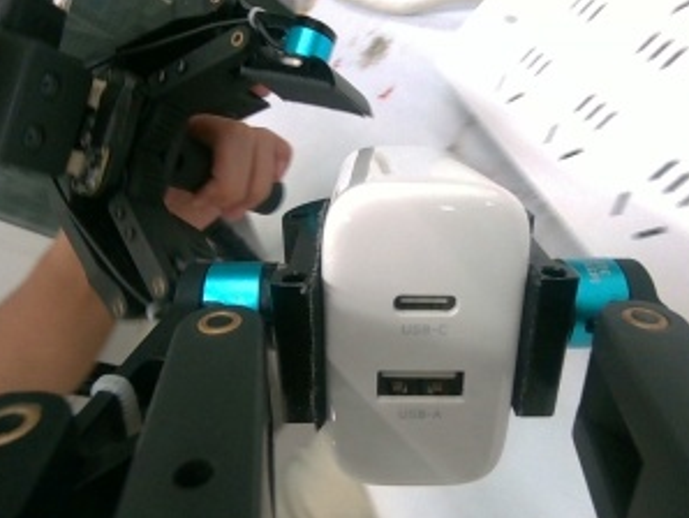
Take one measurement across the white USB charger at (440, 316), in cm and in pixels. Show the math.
Physical span ≈ 3.3 cm
Opposite edges: (327, 316), (519, 316)
Apparent span = 519 - 327 = 192 px
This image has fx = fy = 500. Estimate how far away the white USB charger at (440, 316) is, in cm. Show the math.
Distance = focal length × physical span / apparent span = 500 × 3.3 / 192 = 8.6 cm
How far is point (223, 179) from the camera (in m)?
0.235
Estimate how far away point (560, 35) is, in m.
0.191
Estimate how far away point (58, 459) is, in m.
0.054
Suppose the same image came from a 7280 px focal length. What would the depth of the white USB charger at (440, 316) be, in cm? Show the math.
Distance = focal length × physical span / apparent span = 7280 × 3.3 / 192 = 125.1 cm
